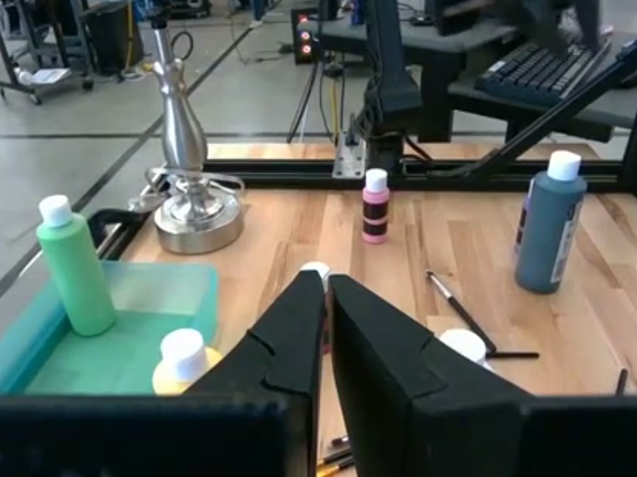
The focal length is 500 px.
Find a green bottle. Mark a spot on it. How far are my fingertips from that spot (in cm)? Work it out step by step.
Where the fingertips would meet: pixel (324, 293), depth ≈ 11.0 cm
Green bottle: pixel (62, 233), depth ≈ 40.5 cm
Ahead = object depth - fingertip depth = 40.5 - 11.0 = 29.5 cm
Right of the fingertips ≈ -18.7 cm
Down from the fingertips ≈ 0.3 cm
Distance = √(ahead² + right² + down²) = √(29.5² + (-18.7)² + 0.3²) = 34.9 cm
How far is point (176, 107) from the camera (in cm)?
59.7
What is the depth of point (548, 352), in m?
0.421
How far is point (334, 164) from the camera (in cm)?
68.0
